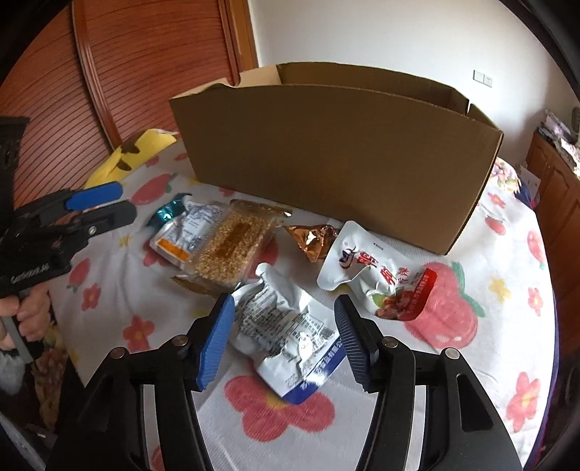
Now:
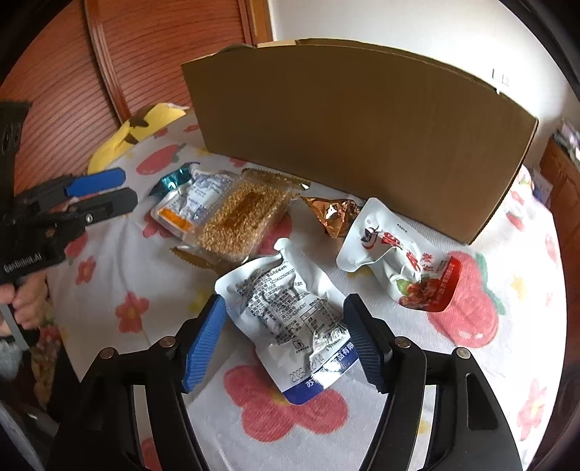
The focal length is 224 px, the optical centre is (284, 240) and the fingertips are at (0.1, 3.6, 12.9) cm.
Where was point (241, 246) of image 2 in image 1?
[234, 273]
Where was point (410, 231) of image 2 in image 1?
[387, 248]
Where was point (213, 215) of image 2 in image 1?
[207, 245]
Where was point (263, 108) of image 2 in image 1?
[246, 143]
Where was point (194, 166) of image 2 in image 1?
[187, 198]
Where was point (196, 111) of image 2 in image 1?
[184, 144]
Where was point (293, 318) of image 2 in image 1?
[279, 334]
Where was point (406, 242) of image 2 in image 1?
[382, 259]
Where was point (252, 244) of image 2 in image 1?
[243, 270]
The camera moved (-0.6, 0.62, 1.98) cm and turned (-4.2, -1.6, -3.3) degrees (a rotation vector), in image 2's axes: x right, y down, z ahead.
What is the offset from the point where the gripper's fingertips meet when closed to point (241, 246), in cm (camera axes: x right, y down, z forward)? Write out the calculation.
Same point in image 1: (234, 273)
Lens distortion: small
Without the rotation = (234, 273) rotated by (4.2, 1.6, 3.3) degrees = (240, 254)
Parallax in y = 254 − 246 = 8 px, too small to triangulate
Depth by eye ≈ 13.8 cm
Right of the camera = (x − centre x) × depth / focal length = (241 − 284) × 13.8 / 224 = -2.6 cm
Down from the camera = (y − centre y) × depth / focal length = (246 − 240) × 13.8 / 224 = 0.4 cm
From the fingertips = (right, down, depth) − fingertips = (-2.6, 0.4, 13.8) − (0.1, 3.6, 12.9) = (-2.7, -3.2, 0.9) cm
Between the fingers? no
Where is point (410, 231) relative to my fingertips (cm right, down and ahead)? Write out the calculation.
Same point in image 1: (387, 248)
Lens distortion: too large to triangulate
Depth by eye ≈ 14.8 cm
Right of the camera ≈ 9.5 cm
Down from the camera ≈ -0.7 cm
From the fingertips = (right, down, depth) − fingertips = (9.5, -0.7, 14.8) − (0.1, 3.6, 12.9) = (9.4, -4.3, 1.9) cm
Between the fingers? no
